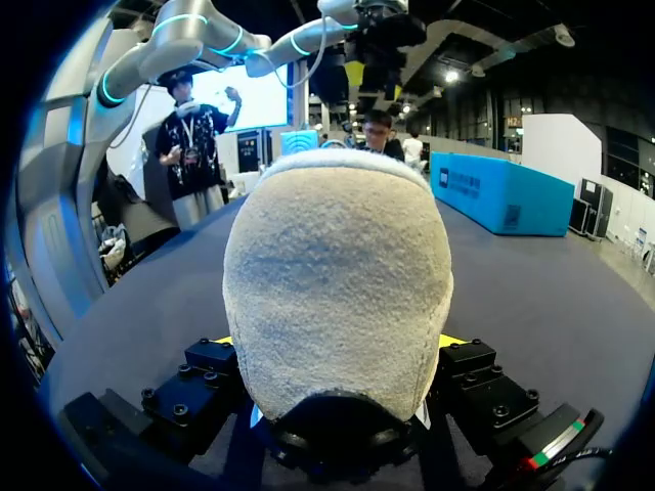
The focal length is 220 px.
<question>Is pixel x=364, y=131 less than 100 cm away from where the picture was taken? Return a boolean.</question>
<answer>False</answer>
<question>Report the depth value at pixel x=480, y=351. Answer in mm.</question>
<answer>70 mm.</answer>
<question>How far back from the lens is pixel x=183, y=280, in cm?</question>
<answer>21.3 cm.</answer>
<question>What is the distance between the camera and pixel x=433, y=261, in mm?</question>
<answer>53 mm.</answer>
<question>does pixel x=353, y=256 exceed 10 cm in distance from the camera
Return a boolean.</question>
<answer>False</answer>
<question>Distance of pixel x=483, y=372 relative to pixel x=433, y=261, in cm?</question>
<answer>5.7 cm.</answer>
